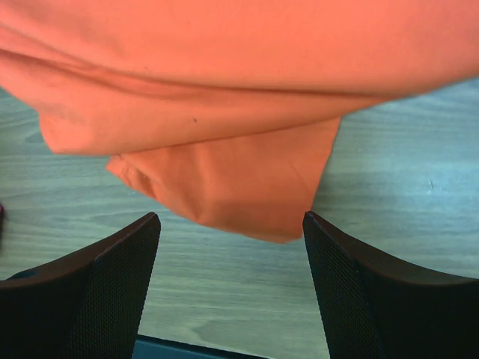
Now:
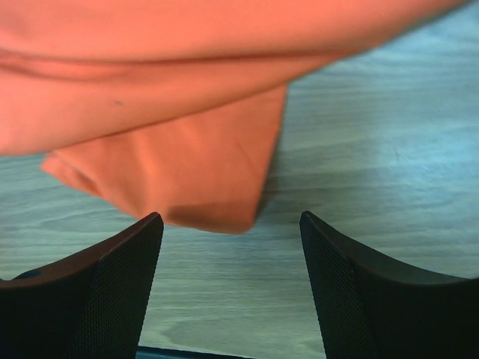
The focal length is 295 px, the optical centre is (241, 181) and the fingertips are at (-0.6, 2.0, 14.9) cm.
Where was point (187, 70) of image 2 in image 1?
[258, 98]
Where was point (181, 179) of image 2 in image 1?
[237, 190]
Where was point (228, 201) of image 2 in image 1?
[278, 213]
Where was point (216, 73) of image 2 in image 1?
[283, 103]
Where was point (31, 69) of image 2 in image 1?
[114, 82]
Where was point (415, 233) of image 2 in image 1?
[443, 256]
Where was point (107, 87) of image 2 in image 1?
[186, 106]
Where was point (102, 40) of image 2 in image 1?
[188, 66]
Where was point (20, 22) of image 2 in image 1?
[117, 44]
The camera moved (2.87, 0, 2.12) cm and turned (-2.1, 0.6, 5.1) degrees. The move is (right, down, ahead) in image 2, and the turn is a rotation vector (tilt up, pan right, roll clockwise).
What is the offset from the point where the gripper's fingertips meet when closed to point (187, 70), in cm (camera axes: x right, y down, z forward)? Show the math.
Match in image 1: (258, 98)
Lens distortion: small
Corrected for the turn = (258, 98) rotated by (2.1, -0.6, -5.1) degrees = (247, 85)
Disparity in x = 247 - 187 = 60 px
Pixels from centre = 247 - 241 = 6 px
Depth = (focal length * move right - pixels from centre * move ahead) / disparity = (295 * 2.87 - 6 * 2.12) / 60 = (846.65 - 12.72) / 60 = 833.93 / 60 = 13.9 cm
Right of the camera = (x - centre x) * depth / focal length = (187 - 241) * 13.9 / 295 = -2.5 cm
Down from the camera = (y - centre y) * depth / focal length = (70 - 181) * 13.9 / 295 = -5.2 cm
Offset = (right, down, depth) - fingertips = (-2.5, -5.2, 13.9) - (-0.6, 2.0, 14.9) = (-1.9, -7.2, -1.0) cm
Between the fingers? no
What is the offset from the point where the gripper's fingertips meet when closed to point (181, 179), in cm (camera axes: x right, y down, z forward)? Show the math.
Match in image 1: (237, 190)
Lens distortion: small
Corrected for the turn = (237, 190) rotated by (2.1, -0.6, -5.1) degrees = (234, 180)
Disparity in x = 234 - 181 = 53 px
Pixels from centre = 234 - 241 = -7 px
Depth = (focal length * move right - pixels from centre * move ahead) / disparity = (295 * 2.87 - (-7) * 2.12) / 53 = (846.65 - (-14.84)) / 53 = 861.49 / 53 = 16.3 cm
Right of the camera = (x - centre x) * depth / focal length = (181 - 241) * 16.3 / 295 = -3.3 cm
Down from the camera = (y - centre y) * depth / focal length = (179 - 181) * 16.3 / 295 = -0.1 cm
Offset = (right, down, depth) - fingertips = (-3.3, -0.1, 16.3) - (-0.6, 2.0, 14.9) = (-2.7, -2.1, 1.4) cm
Between the fingers? no
